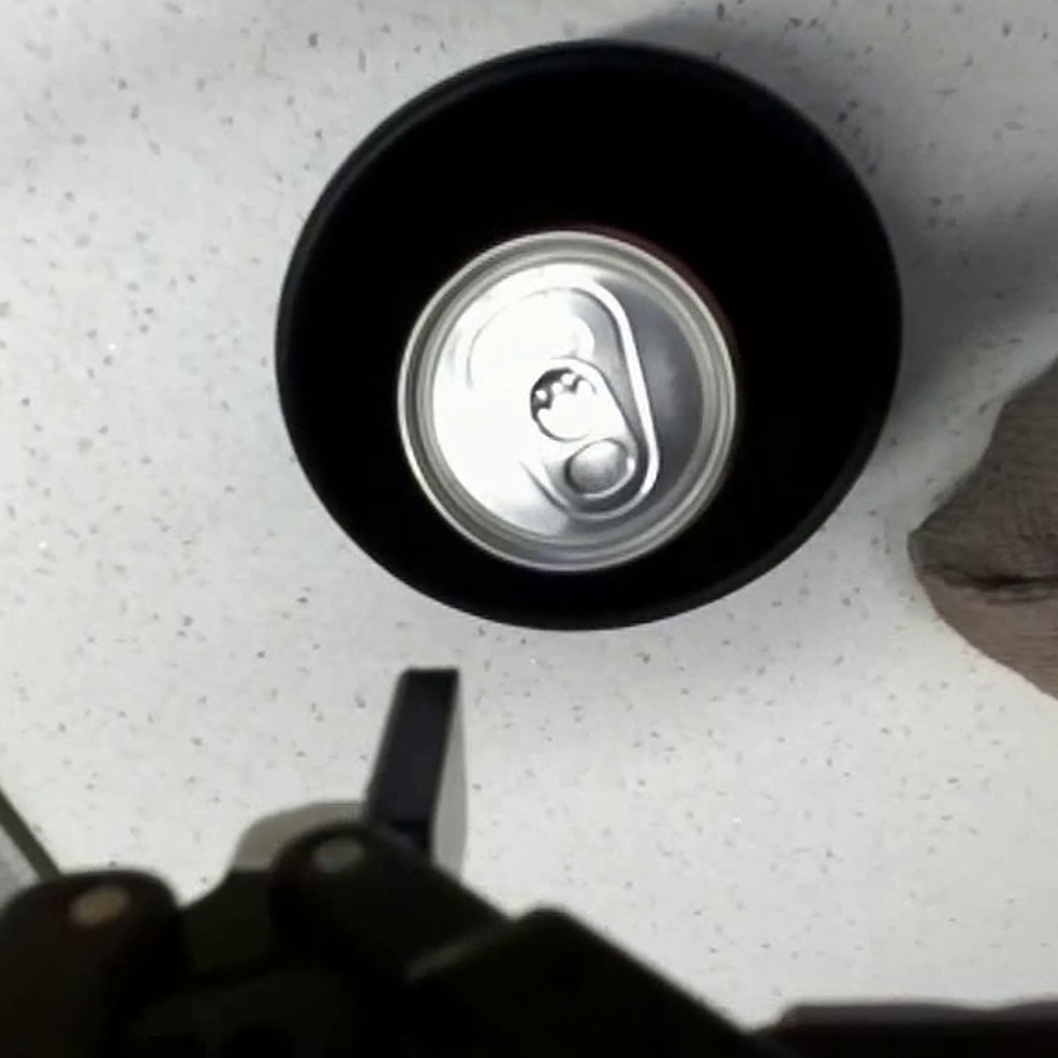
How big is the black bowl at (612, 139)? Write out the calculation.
True size: about 12.8 cm
Opposite edges: (279, 335), (898, 335)
Size in the image = 898 - 279 = 619 px
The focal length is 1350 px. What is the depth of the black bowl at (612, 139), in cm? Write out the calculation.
Distance from the camera = focal length * true size / size in the image = 1350 * 12.8 / 619 = 27.9 cm
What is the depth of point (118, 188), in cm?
29.5
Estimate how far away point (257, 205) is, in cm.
29.9
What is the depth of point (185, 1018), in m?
0.110
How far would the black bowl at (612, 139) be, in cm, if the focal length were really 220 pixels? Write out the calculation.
Distance from the camera = focal length * true size / size in the image = 220 * 12.8 / 619 = 4.5 cm
